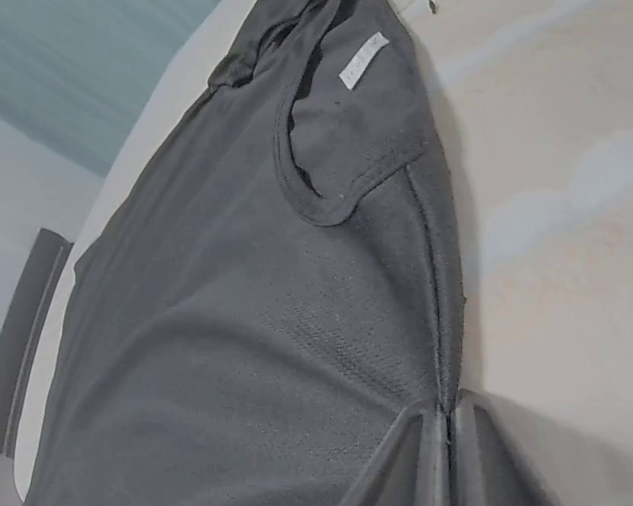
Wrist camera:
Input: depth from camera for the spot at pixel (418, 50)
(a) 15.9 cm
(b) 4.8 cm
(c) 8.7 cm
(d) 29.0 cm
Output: (a) 15.9 cm
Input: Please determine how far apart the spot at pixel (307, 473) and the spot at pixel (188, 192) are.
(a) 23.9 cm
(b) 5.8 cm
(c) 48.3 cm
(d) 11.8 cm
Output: (a) 23.9 cm
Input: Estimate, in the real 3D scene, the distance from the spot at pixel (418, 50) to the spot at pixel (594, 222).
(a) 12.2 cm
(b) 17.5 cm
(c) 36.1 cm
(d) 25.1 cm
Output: (a) 12.2 cm
